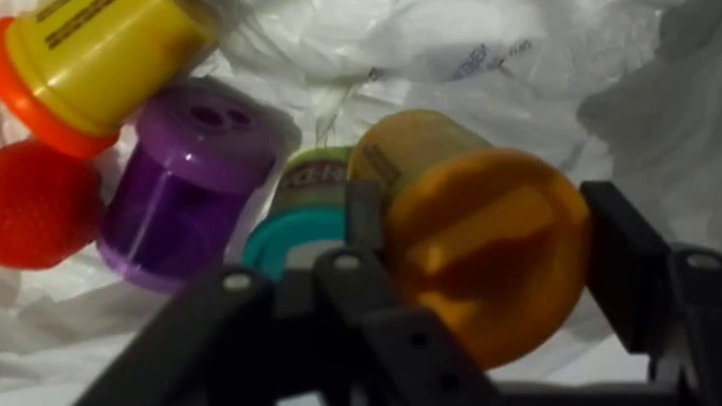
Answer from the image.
- Can you tell me whether the purple jar @ (x=176, y=201) or the orange-lidded yellow jar @ (x=495, y=259) is closer to the camera?
- the orange-lidded yellow jar
- how long the purple jar @ (x=176, y=201) is?
- 0.071 metres
- Determine whether the purple jar @ (x=176, y=201) is narrower than 0.094 metres. Yes or no?
- yes
